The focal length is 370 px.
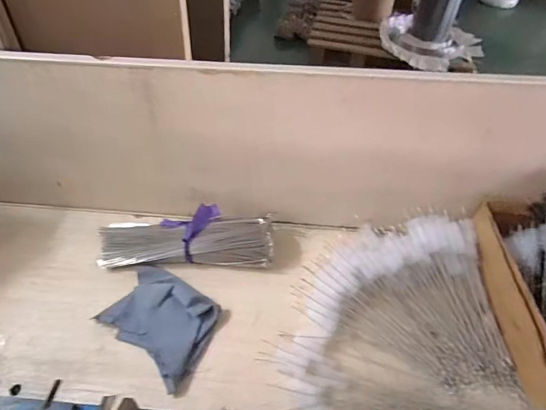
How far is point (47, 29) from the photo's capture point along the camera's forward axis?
1498 mm

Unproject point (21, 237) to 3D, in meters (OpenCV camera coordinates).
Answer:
(-0.409, 0.053, 0.598)

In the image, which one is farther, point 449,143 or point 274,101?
point 449,143

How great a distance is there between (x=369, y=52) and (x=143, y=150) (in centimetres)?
239.1

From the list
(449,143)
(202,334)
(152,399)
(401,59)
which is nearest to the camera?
(152,399)

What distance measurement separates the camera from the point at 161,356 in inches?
18.35

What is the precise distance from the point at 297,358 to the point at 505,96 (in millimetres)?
422

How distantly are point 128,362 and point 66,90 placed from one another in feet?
1.211

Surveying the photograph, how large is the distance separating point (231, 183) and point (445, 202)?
1.116 ft

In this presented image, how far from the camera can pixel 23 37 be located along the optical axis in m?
1.407

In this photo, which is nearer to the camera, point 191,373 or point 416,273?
point 191,373

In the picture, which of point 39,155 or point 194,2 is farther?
point 194,2

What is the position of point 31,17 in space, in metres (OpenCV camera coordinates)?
(-0.935, -0.724, 1.426)

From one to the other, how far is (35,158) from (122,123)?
0.587ft

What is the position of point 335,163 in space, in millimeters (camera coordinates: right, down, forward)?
(98, -64, 587)

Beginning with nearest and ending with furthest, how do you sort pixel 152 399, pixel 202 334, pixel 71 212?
1. pixel 152 399
2. pixel 202 334
3. pixel 71 212

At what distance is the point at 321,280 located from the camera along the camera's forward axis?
52.0cm

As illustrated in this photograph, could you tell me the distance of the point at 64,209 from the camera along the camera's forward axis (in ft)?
2.105

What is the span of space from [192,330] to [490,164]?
478 millimetres

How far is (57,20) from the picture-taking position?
152.2 centimetres

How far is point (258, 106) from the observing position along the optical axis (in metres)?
0.493

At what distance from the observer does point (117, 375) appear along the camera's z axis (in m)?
0.452

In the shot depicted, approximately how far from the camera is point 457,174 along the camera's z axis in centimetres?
56.9
